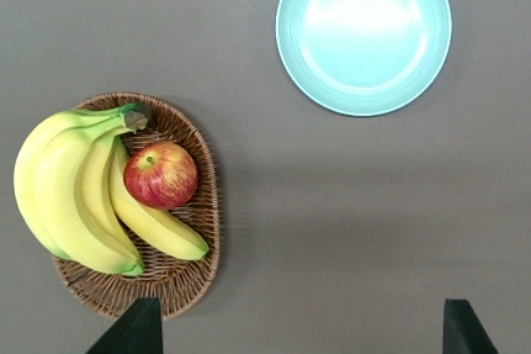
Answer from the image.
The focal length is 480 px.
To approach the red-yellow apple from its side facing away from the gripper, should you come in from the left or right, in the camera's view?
Left.

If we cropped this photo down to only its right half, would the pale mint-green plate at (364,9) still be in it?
Yes.

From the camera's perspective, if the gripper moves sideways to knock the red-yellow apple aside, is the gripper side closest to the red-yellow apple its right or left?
Left.

